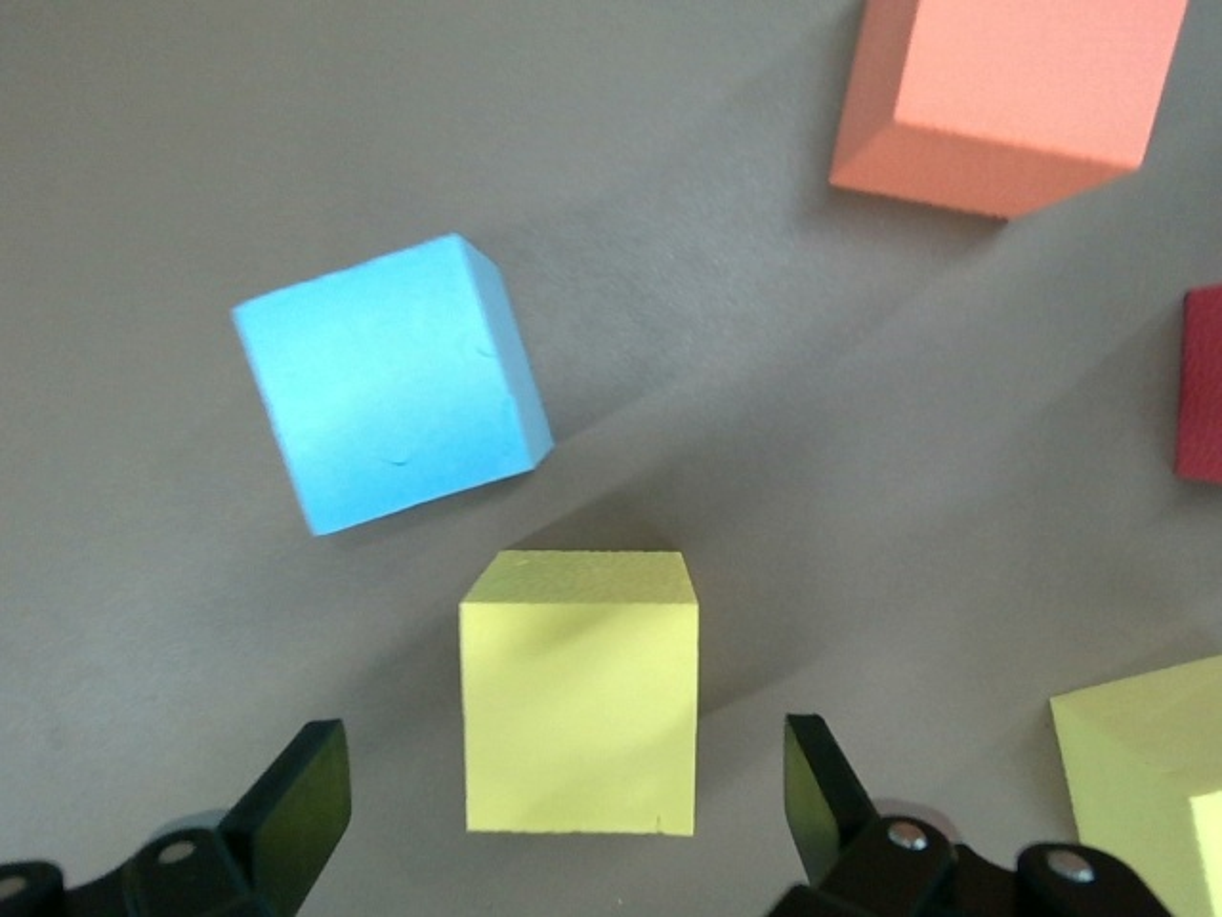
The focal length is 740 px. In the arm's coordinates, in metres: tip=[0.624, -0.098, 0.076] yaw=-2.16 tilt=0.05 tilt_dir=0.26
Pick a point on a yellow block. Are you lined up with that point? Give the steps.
Yellow block: at (577, 690)
Going straight down, the gripper lands at: (575, 687)
Error right in the picture: about 0.001 m
Error up in the picture: about -0.001 m
Picture right, in the arm's axes = (cos(yaw), sin(yaw)) = (cos(-2.16), sin(-2.16)) = (-0.556, -0.831)
Picture up, in the arm's axes = (-sin(yaw), cos(yaw)) = (0.831, -0.556)
Move = error right * picture right + error up * picture up = 0.001 * (-0.556, -0.831) + (-0.001) * (0.831, -0.556) = (-0.001, 0.000) m
New position = tip + move = (0.624, -0.098) + (-0.001, 0.000) = (0.623, -0.098) m
Distance to move = sqrt((-0.001)^2 + 0.000^2) = 0.001 m
Lined up (within 0.02 m)? 0.001 < 0.02, so yes
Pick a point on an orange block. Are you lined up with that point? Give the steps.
Orange block: at (1012, 98)
Going straight down, the gripper lands at: (575, 687)
Error right in the picture: about 0.103 m
Error up in the picture: about 0.142 m
Picture right, in the arm's axes = (cos(yaw), sin(yaw)) = (cos(-2.16), sin(-2.16)) = (-0.556, -0.831)
Picture up, in the arm's axes = (-sin(yaw), cos(yaw)) = (0.831, -0.556)
Move = error right * picture right + error up * picture up = 0.103 * (-0.556, -0.831) + 0.142 * (0.831, -0.556) = (0.061, -0.165) m
New position = tip + move = (0.624, -0.098) + (0.061, -0.165) = (0.685, -0.263) m
Distance to move = sqrt(0.061^2 + (-0.165)^2) = 0.176 m
Lined up (within 0.02 m)? 0.176 >= 0.02, so no
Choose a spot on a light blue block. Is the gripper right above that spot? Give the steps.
Light blue block: at (392, 383)
Going straight down, the gripper lands at: (575, 687)
Error right in the picture: about -0.044 m
Error up in the picture: about 0.077 m
Picture right, in the arm's axes = (cos(yaw), sin(yaw)) = (cos(-2.16), sin(-2.16)) = (-0.556, -0.831)
Picture up, in the arm's axes = (-sin(yaw), cos(yaw)) = (0.831, -0.556)
Move = error right * picture right + error up * picture up = -0.044 * (-0.556, -0.831) + 0.077 * (0.831, -0.556) = (0.088, -0.006) m
New position = tip + move = (0.624, -0.098) + (0.088, -0.006) = (0.712, -0.104) m
Distance to move = sqrt(0.088^2 + (-0.006)^2) = 0.088 m
Lined up (within 0.02 m)? 0.088 >= 0.02, so no
